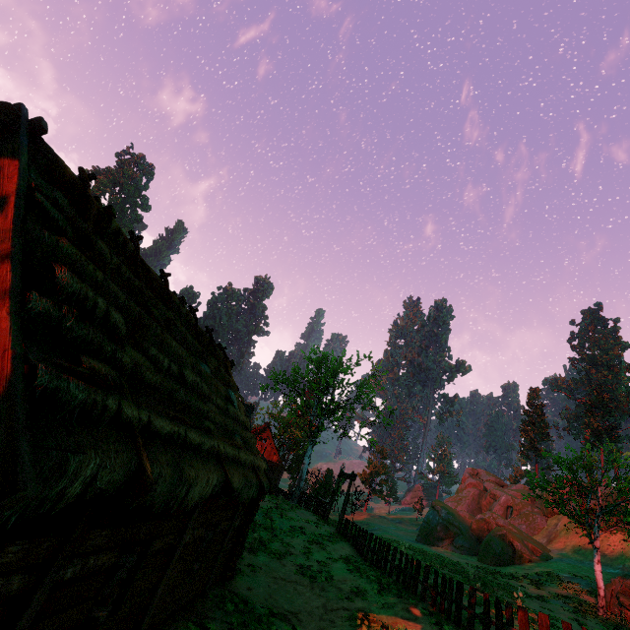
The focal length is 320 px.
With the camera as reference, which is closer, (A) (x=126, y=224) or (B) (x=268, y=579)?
(B) (x=268, y=579)

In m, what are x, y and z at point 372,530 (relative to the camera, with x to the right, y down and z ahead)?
(7.14, 26.65, 39.03)

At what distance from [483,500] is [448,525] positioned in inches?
554

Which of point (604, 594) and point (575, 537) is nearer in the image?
point (604, 594)

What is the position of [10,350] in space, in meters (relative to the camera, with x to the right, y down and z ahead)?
(-3.21, 0.38, 3.32)

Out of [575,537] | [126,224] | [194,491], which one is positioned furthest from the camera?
[126,224]

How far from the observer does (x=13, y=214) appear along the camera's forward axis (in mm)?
4422

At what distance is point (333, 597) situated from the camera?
486 inches

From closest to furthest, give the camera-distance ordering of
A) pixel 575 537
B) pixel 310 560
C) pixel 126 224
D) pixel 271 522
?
pixel 310 560
pixel 271 522
pixel 575 537
pixel 126 224

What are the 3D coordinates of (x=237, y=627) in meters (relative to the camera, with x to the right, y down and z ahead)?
(-2.14, 8.65, 8.72)

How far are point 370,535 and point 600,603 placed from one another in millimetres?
15767

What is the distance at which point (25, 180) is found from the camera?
4.96m

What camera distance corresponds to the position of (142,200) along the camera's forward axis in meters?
75.5

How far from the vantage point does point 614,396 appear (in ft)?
200

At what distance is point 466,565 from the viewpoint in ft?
94.1

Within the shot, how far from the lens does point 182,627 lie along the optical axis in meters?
7.35

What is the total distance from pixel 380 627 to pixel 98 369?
41.6 feet

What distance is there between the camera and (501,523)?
115 feet

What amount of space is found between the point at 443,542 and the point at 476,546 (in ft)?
11.9

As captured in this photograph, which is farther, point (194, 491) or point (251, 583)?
point (251, 583)

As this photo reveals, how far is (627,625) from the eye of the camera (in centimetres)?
1831

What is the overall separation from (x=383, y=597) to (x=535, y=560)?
29.2 metres

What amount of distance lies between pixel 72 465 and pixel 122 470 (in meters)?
0.91
